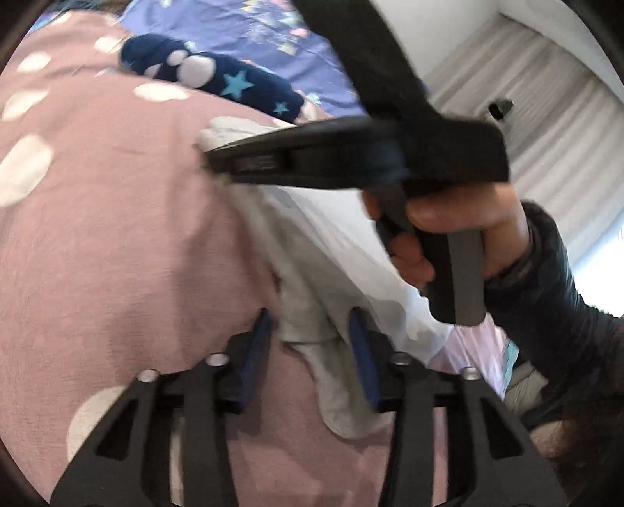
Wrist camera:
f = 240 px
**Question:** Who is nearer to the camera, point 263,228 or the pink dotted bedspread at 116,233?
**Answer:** pink dotted bedspread at 116,233

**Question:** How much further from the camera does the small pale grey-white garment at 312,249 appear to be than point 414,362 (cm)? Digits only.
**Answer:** 6.7

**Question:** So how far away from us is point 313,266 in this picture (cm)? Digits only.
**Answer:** 13.7

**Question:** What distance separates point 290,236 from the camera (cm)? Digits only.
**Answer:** 14.3

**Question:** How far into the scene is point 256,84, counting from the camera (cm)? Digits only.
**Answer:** 33.0

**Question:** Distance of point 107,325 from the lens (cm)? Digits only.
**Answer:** 6.7

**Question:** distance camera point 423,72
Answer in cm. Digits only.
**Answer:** 124.4

